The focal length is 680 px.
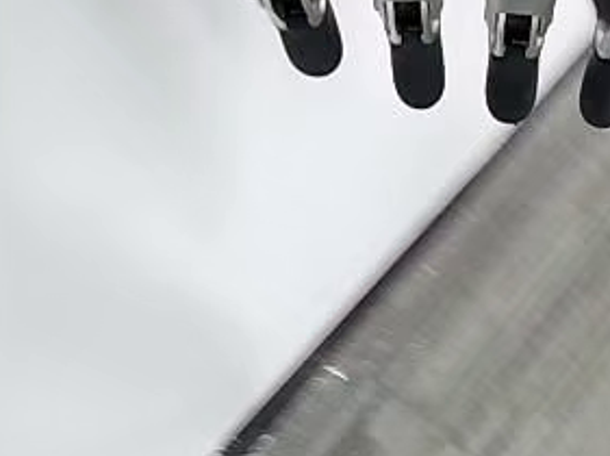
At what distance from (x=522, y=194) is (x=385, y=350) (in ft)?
0.649

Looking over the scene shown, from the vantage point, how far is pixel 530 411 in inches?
21.97

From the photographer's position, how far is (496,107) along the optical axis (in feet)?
0.615

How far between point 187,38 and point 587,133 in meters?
0.495

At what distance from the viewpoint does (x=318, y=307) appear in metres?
0.463

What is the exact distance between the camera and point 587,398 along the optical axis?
55.4 cm

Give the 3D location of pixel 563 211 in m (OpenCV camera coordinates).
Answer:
(0.243, -0.017, 0.607)

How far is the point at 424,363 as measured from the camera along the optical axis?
58.2 centimetres

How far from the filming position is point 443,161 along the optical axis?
0.491 m

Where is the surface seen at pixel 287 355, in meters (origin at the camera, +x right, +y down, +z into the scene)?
(-0.012, 0.090, 0.480)

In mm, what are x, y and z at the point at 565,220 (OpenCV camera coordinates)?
(244, -8, 603)

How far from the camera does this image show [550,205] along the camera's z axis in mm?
610

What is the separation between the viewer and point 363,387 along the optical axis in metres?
0.583

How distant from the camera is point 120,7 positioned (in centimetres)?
21.8
